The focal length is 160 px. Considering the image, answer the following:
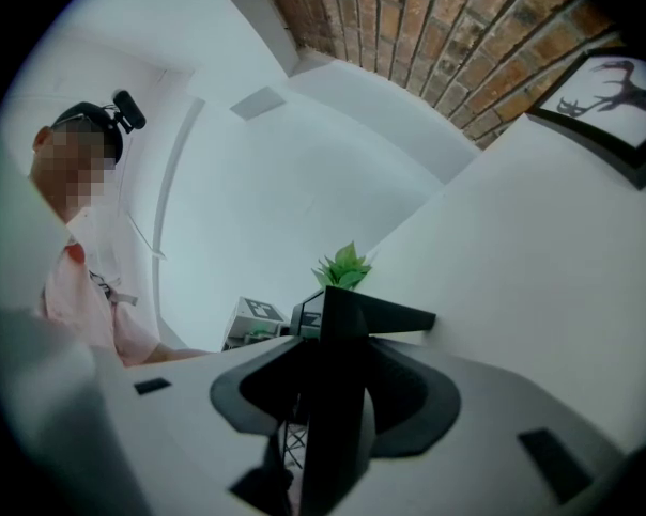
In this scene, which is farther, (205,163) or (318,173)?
(205,163)

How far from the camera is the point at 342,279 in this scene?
0.40 metres

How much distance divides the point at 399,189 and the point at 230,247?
0.92 m

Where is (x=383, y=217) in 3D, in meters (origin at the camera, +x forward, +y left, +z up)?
(0.631, -0.250, 0.169)

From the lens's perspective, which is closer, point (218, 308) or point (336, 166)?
point (336, 166)

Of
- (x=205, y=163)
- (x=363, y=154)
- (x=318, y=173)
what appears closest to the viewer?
(x=363, y=154)

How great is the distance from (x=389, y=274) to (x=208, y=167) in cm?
111.1

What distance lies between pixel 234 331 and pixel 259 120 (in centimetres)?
94.9

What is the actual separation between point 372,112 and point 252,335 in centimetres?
70.4

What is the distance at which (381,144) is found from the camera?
506 mm

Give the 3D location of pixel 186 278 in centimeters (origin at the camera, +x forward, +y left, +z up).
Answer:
(107.5, 107.8, -16.1)

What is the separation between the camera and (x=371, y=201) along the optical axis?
629 mm

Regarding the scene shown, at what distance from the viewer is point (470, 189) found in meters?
0.18

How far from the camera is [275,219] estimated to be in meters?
0.77

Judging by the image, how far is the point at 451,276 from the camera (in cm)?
13.6

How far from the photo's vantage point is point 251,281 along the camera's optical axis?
906 mm

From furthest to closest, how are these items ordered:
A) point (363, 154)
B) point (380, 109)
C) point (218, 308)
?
point (218, 308) → point (363, 154) → point (380, 109)

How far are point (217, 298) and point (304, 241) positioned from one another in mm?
800

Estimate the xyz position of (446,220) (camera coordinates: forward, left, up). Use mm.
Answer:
(202, -186, 57)

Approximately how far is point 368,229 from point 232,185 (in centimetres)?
74.5

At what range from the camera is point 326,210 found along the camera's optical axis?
69.6cm

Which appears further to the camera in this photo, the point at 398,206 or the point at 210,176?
the point at 210,176

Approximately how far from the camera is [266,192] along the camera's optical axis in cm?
74.3
